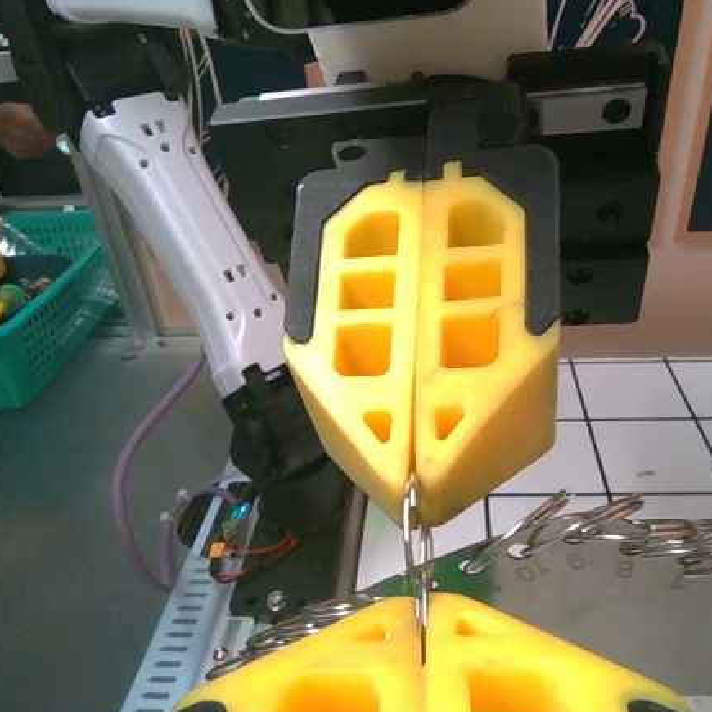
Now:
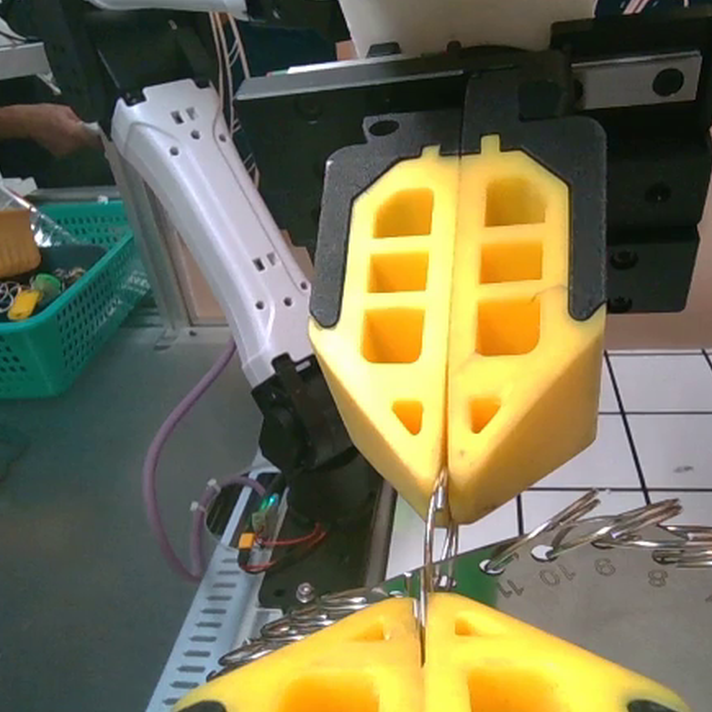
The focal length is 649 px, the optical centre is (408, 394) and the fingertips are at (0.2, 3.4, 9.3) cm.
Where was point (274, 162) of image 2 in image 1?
[247, 185]
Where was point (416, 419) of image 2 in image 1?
[385, 428]
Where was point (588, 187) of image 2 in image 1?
[542, 210]
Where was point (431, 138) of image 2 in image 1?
[396, 164]
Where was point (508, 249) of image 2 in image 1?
[469, 268]
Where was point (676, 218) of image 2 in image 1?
[627, 236]
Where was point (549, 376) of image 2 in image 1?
[508, 386]
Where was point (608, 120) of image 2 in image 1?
[560, 147]
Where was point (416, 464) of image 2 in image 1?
[386, 470]
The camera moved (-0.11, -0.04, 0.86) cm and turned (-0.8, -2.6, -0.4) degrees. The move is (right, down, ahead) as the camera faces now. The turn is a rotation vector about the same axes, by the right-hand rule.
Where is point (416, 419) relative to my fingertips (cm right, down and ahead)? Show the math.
Same point in image 1: (385, 428)
Lens distortion: small
Without the rotation = (385, 428) rotated by (0.8, 2.6, 0.4) degrees = (414, 419)
Shift in x = 414 - 416 = -2 px, too small to triangulate
Estimated depth ~ 10.8 cm
Right of the camera = (x - centre x) * depth / focal length = (416 - 408) * 10.8 / 649 = 0.1 cm
Down from the camera = (y - centre y) * depth / focal length = (419 - 394) * 10.8 / 649 = 0.4 cm
Offset = (right, down, depth) - fingertips = (0.1, 0.4, 10.8) - (0.2, 3.4, 9.3) = (-0.1, -3.0, 1.5) cm
Would closing now pinch that exact spot? no
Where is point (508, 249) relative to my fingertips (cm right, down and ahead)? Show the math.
Same point in image 1: (469, 268)
Lens distortion: small
Without the rotation = (469, 268) rotated by (0.8, 2.6, 0.4) degrees = (500, 258)
Shift in y = 258 - 249 = 9 px, too small to triangulate
Estimated depth ~ 11.2 cm
Right of the camera = (x - centre x) * depth / focal length = (508 - 408) * 11.2 / 649 = 1.7 cm
Down from the camera = (y - centre y) * depth / focal length = (249 - 394) * 11.2 / 649 = -2.5 cm
Offset = (right, down, depth) - fingertips = (1.7, -2.5, 11.2) - (0.2, 3.4, 9.3) = (1.5, -5.9, 1.9) cm
Would closing now pinch that exact spot? no
